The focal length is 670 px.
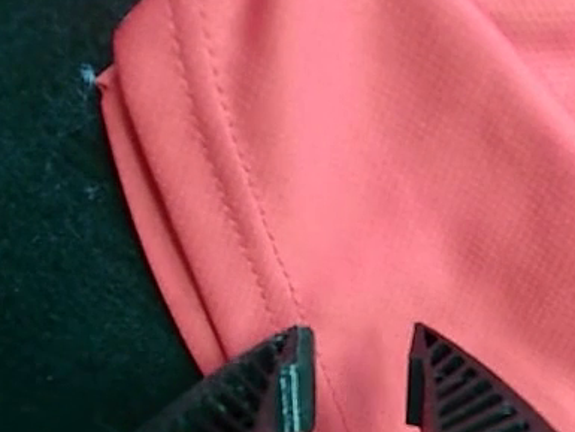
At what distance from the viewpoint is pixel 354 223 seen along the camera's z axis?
0.134 meters

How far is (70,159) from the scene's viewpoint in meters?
0.141

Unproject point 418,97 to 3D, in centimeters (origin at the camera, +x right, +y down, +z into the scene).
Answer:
(2.5, -2.3, 12.8)

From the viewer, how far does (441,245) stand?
134mm

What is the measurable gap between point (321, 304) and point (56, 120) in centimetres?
6.3

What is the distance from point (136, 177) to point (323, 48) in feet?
0.147

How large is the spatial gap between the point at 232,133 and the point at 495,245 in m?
0.056

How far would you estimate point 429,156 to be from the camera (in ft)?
0.427

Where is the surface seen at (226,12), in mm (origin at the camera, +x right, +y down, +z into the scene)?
(-11, -37, 127)

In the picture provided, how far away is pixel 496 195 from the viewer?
0.420 feet

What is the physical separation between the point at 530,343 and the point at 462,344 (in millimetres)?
14

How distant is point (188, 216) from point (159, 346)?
0.110 feet

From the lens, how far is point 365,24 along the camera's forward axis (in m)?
0.126

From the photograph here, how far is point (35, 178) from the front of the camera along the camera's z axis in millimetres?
142

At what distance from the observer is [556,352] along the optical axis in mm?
132

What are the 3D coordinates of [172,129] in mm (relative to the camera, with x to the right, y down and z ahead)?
(-21, -16, 131)

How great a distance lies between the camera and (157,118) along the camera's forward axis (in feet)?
0.430

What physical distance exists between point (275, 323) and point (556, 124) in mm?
67
